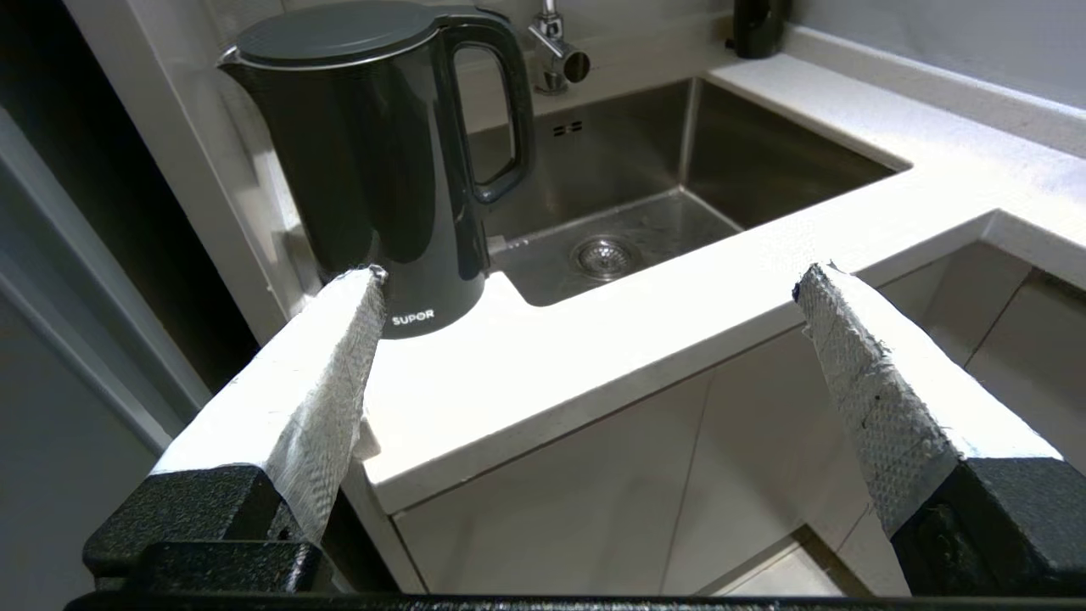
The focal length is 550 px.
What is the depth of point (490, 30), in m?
0.371
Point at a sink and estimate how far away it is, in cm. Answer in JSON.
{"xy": [628, 204], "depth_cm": 98.9}
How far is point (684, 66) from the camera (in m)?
0.890
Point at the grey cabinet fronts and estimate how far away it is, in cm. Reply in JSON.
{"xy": [594, 475], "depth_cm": 52.3}
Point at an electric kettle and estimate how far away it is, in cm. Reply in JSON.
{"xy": [383, 160], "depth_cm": 35.5}
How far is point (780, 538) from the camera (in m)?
1.050
